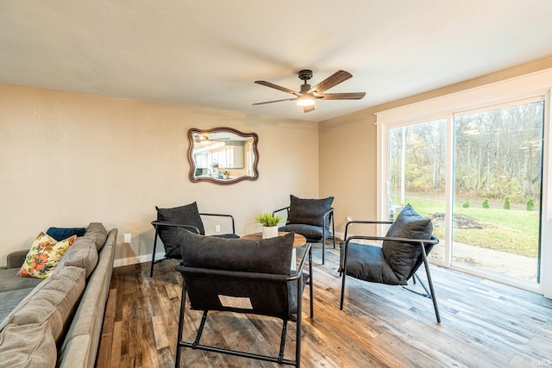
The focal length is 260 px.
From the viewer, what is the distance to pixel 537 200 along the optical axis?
8.66 ft

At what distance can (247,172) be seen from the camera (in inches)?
176

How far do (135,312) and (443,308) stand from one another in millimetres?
2826

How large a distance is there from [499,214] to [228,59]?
336cm

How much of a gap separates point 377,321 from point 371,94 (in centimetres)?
272

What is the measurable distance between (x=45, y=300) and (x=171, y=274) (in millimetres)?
2206

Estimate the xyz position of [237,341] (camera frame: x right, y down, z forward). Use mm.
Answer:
(-289, 1190, 1955)

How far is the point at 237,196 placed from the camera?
438 centimetres

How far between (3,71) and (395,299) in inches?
176

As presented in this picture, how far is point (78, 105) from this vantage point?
324cm

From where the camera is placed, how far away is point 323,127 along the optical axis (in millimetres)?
5105

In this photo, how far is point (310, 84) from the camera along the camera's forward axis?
3.04 metres

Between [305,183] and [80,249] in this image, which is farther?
[305,183]

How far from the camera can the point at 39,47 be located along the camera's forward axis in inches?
82.4

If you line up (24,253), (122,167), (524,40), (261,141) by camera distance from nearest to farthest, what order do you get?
1. (524,40)
2. (24,253)
3. (122,167)
4. (261,141)

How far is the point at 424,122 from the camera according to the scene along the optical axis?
3562 mm

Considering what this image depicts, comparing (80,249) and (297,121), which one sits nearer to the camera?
(80,249)

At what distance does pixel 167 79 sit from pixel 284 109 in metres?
1.88

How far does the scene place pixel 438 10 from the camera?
5.57 feet

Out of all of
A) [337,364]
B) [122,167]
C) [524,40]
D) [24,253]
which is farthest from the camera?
[122,167]

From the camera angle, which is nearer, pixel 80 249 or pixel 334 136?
pixel 80 249

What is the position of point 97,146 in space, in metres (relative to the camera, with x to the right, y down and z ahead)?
(-2.32, -0.49, 3.36)

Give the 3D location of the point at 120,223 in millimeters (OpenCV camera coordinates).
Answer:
(-2103, 536, 3504)
